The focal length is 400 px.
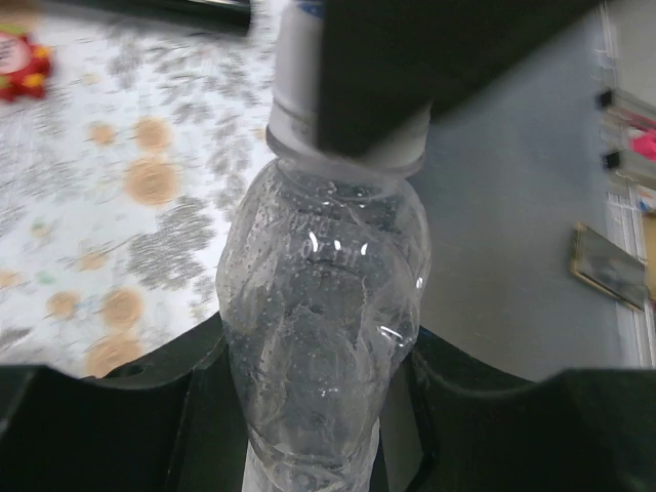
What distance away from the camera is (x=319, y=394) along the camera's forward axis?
0.082 metres

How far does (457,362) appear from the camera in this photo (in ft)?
0.266

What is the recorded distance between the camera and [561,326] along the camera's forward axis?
519 millimetres

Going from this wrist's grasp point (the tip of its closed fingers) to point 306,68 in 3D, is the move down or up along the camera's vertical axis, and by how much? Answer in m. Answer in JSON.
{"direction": "up", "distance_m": 0.045}

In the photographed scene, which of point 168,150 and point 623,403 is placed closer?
point 623,403

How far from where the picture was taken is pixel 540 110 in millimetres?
583

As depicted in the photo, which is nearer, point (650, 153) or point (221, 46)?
point (221, 46)

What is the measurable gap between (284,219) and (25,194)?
12.16 inches

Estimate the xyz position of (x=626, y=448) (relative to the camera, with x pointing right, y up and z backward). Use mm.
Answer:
(24, -15, -31)

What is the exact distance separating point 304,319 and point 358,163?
0.099ft

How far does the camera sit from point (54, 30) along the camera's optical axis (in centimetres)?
32.4

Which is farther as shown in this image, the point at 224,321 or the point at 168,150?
the point at 168,150

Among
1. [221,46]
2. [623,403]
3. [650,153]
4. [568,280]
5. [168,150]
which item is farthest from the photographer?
[650,153]

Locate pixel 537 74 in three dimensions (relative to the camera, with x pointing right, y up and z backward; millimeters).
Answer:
(327, 263, -596)

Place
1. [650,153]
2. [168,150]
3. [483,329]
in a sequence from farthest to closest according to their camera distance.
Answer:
[650,153], [483,329], [168,150]

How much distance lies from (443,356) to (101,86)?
359mm

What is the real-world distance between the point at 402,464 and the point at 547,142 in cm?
61.1

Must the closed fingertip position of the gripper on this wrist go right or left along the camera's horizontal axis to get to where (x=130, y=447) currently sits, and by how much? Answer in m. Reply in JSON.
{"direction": "left", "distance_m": 0.025}

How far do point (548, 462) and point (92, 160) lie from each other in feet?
1.178

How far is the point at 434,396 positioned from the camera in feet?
0.216

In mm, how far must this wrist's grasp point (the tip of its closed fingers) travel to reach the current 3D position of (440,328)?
322

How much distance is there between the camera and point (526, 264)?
511mm

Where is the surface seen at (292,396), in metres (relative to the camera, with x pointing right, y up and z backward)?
(-0.006, -0.030, -0.083)

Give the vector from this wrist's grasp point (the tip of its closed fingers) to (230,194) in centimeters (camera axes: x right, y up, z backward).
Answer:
(-8.0, 6.8, -21.3)

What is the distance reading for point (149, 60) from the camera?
35.2 centimetres

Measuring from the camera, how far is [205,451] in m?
0.078
